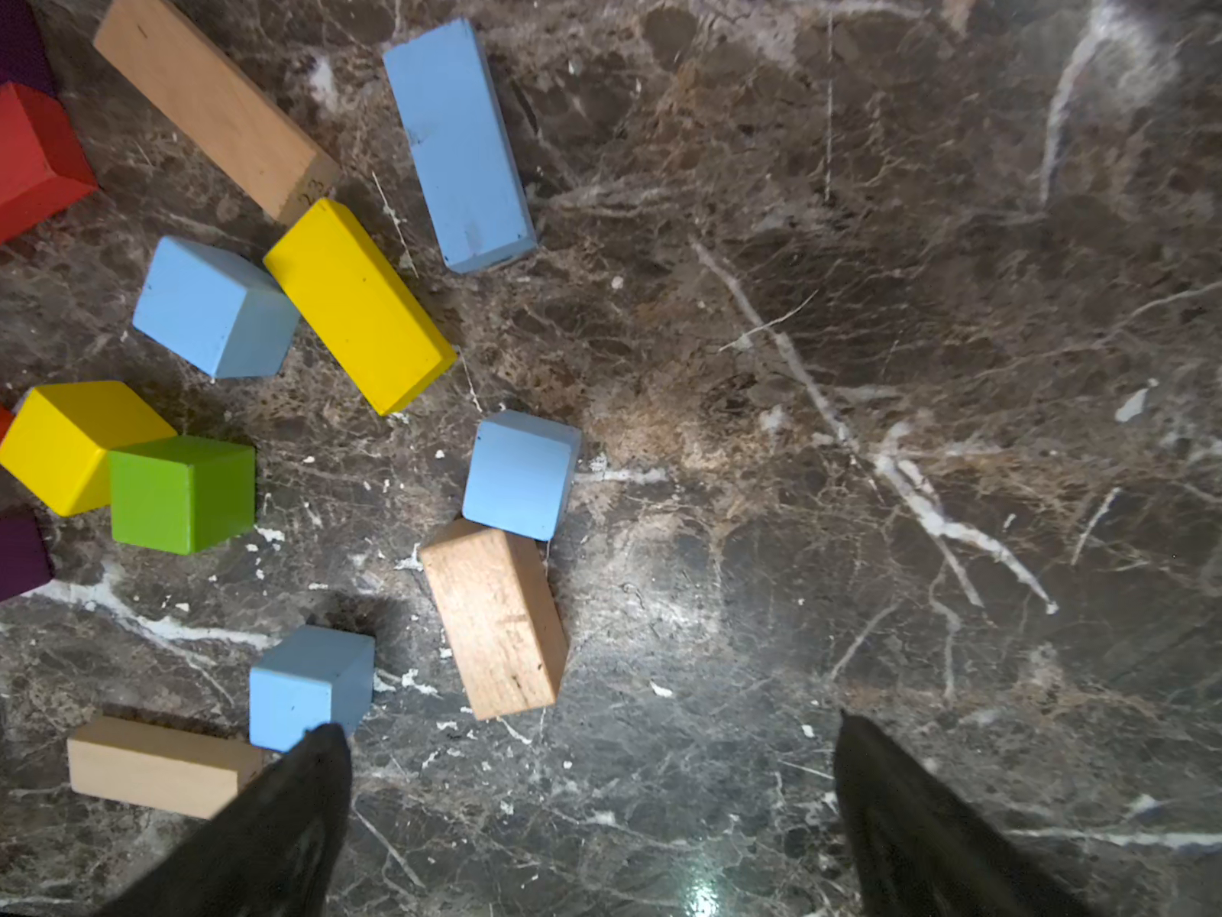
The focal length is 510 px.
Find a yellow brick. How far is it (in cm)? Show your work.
Position in the image: (352, 297)
Opposite edges: (320, 336), (398, 276)
Apparent size = √((398 - 320)² + (336 - 276)²) = 98 px
Actual size ≈ 3.2 cm
Depth = focal length × actual size / apparent size = 510 × 3.2 / 98 = 16.7 cm
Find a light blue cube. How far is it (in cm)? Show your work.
Position in the image: (438, 65)
Opposite edges: (414, 161), (505, 133)
Apparent size = √((505 - 414)² + (161 - 133)²) = 95 px
Actual size ≈ 2.9 cm
Depth = focal length × actual size / apparent size = 510 × 2.9 / 95 = 15.6 cm
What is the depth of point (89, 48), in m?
0.175
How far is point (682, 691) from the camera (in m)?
0.198
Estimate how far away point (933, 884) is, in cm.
6.9
